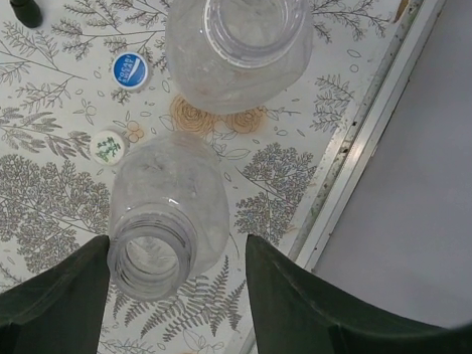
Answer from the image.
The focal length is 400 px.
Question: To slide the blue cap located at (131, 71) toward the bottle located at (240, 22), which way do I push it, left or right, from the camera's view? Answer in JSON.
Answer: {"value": "right"}

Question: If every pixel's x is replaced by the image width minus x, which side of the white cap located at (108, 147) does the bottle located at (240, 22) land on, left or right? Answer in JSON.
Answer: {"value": "left"}

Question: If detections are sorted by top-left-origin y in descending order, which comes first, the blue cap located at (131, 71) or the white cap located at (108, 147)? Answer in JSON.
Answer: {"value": "the white cap"}

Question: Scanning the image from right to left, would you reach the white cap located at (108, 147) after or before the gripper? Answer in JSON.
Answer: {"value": "after"}

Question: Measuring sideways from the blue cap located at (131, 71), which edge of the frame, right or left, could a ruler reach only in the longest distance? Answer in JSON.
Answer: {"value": "right"}

